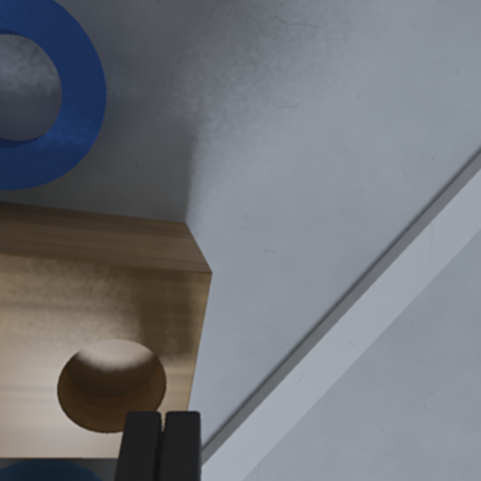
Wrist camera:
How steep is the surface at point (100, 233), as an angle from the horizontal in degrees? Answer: 90
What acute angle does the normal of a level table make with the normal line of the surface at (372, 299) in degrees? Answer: 0
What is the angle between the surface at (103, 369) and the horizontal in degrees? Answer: 0
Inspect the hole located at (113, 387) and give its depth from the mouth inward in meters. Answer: 0.017
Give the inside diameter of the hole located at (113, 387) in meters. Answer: 0.029
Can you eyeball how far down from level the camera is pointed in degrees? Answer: 67
